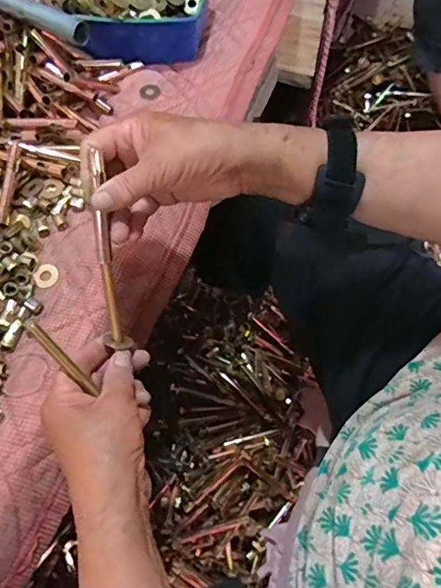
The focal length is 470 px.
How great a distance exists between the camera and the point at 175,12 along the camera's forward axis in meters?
0.584

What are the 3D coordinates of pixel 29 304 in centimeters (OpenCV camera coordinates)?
(-17.3, 0.9, 42.4)

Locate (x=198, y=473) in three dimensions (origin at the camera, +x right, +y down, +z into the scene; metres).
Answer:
(-0.031, 0.249, 0.648)

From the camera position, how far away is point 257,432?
683 millimetres

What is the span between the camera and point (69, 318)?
0.428 meters

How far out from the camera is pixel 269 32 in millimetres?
631

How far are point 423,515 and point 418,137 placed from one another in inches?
10.13

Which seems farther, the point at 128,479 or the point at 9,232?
the point at 9,232

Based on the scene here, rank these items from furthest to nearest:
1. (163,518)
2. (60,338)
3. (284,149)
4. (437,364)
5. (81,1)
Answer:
(163,518), (81,1), (437,364), (60,338), (284,149)

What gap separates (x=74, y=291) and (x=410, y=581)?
34.4cm

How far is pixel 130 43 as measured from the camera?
0.577 meters

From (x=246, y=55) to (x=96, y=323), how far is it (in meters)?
0.404

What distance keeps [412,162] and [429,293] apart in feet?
0.649

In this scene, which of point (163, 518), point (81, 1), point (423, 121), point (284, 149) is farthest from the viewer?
point (423, 121)

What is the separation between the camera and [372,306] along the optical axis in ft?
1.624

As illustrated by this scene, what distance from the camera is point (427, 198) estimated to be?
34.0 cm

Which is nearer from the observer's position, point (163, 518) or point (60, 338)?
point (60, 338)

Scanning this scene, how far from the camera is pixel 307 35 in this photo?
0.763m

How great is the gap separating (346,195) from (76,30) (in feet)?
1.161

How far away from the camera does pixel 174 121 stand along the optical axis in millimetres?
341

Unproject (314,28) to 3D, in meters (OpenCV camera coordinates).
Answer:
(0.151, -0.425, 0.750)

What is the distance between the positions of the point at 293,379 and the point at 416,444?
0.451 m

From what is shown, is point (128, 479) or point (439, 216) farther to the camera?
point (439, 216)
